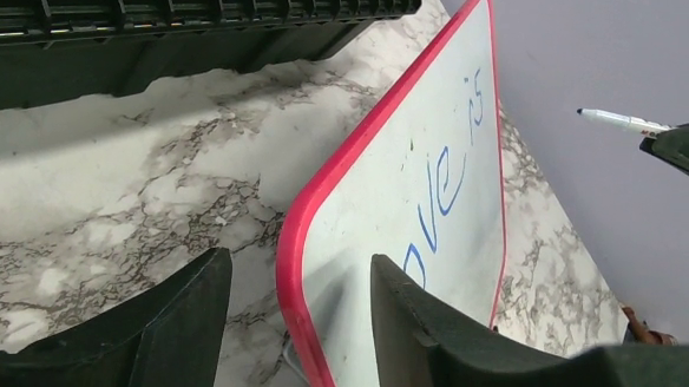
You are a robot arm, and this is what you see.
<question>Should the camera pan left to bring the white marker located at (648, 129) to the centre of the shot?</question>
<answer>no</answer>
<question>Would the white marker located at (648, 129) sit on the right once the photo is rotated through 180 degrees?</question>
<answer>no</answer>
